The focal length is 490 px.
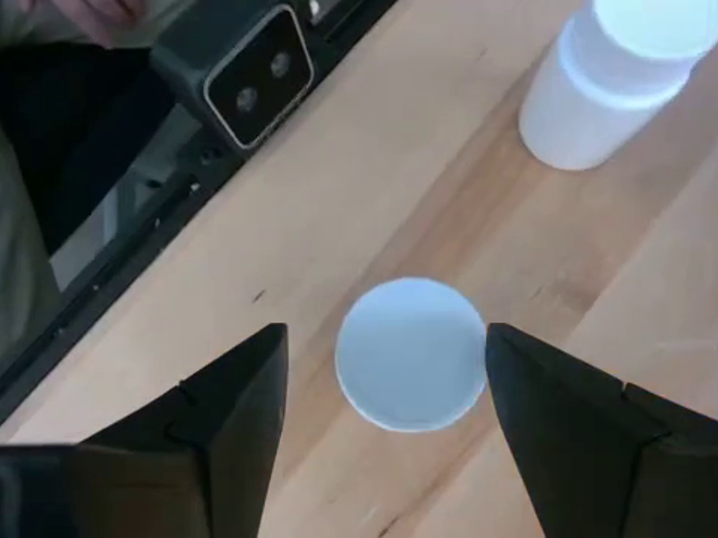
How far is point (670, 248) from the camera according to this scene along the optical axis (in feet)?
0.60

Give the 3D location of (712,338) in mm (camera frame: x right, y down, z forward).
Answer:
(127, 25, 176)

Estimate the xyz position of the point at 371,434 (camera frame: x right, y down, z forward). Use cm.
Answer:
(0.5, 6.0, 17.6)

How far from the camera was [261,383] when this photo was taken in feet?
0.27

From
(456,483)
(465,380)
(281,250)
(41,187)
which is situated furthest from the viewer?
(41,187)

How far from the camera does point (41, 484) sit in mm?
33

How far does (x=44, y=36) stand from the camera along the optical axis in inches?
21.36

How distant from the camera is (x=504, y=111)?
0.20 m

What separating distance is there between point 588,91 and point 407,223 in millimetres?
76

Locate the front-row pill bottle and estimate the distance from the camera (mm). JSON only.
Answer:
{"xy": [413, 354], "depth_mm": 111}

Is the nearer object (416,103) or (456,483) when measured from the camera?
(456,483)

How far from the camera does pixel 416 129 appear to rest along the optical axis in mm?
199

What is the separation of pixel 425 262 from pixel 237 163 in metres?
0.09

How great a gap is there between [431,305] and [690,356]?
0.12 metres

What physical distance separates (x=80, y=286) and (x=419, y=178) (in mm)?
143

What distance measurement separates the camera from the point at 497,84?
20.1 cm

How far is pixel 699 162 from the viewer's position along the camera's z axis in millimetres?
190

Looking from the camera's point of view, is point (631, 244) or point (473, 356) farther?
point (631, 244)
